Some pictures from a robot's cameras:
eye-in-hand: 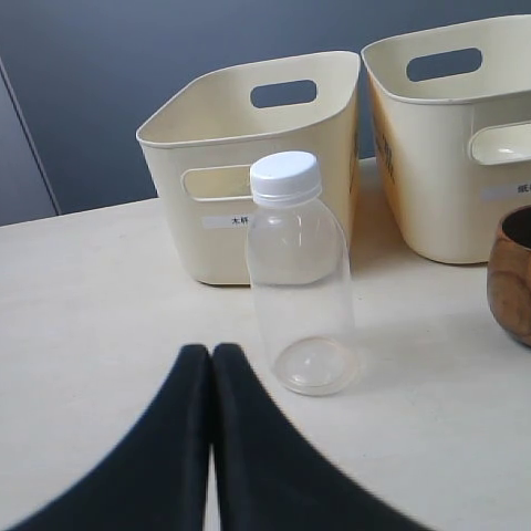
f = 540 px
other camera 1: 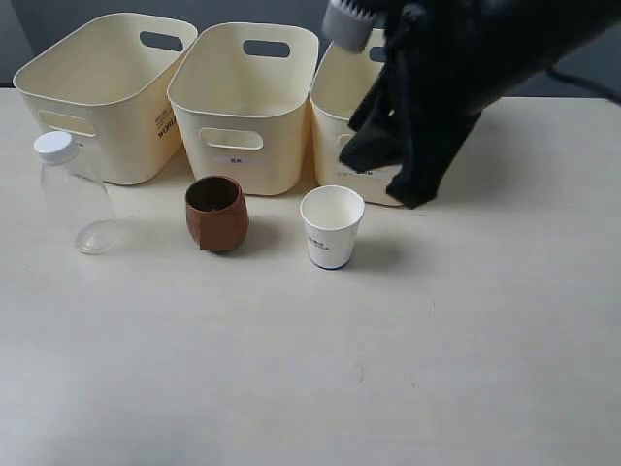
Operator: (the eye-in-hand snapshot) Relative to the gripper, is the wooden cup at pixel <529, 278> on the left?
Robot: Nope
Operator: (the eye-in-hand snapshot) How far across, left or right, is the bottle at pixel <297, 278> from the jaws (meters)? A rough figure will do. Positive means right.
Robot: 0.05
